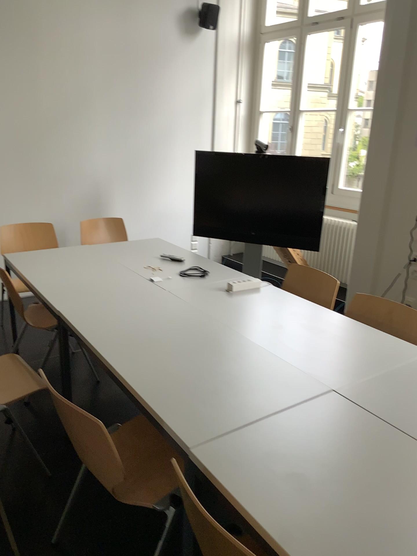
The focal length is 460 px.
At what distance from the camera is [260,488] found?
1.15 meters

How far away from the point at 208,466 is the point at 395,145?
301 cm

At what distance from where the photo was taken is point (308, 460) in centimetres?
126

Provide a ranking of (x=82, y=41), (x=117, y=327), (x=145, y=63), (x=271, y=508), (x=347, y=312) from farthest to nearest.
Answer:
(x=145, y=63)
(x=82, y=41)
(x=347, y=312)
(x=117, y=327)
(x=271, y=508)

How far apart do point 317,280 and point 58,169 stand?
278 cm

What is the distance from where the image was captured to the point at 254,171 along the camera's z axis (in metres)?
4.32

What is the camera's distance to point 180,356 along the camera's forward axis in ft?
5.98

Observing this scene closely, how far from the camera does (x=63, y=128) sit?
14.0ft

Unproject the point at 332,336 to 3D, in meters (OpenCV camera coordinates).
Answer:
(0.56, 0.29, 2.07)

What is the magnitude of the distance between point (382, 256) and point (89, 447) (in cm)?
290

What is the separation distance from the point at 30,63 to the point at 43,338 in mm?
2400

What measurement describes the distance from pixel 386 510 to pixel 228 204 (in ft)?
11.8

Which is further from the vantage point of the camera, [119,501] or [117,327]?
[117,327]

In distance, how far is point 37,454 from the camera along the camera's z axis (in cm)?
224

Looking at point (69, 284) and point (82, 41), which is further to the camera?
point (82, 41)

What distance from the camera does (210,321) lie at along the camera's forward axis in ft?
7.12

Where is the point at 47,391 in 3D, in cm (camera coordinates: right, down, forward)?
(-67, 50, 193)

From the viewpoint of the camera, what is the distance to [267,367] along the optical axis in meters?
1.76

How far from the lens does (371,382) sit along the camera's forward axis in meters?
1.68

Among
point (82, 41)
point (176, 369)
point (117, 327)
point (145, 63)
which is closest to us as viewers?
point (176, 369)

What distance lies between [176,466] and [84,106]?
151 inches

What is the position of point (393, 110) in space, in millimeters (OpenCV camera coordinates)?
(1365, -1186, 3404)

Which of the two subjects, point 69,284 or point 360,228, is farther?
point 360,228
